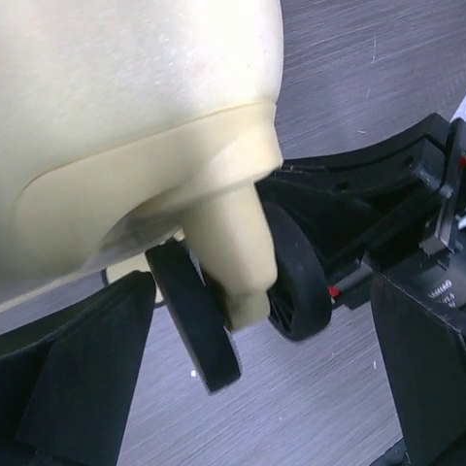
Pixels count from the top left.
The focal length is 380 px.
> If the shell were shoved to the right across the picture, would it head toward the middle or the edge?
the middle
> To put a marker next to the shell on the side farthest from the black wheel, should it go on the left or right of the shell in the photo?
left
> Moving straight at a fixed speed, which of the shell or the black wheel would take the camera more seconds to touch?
the black wheel
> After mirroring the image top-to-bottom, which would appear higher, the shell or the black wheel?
the black wheel
